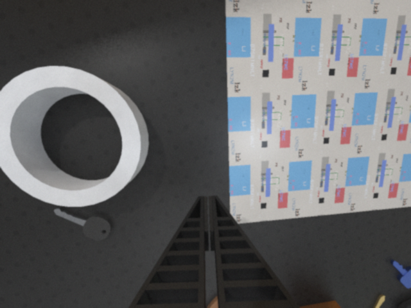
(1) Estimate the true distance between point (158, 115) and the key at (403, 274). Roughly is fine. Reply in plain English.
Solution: Point (158, 115) and the key at (403, 274) are 34 cm apart.
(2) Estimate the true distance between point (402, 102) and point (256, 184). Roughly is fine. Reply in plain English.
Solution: Point (402, 102) and point (256, 184) are 17 cm apart.
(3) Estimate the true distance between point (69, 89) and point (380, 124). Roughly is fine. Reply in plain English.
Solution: Point (69, 89) and point (380, 124) are 28 cm apart.
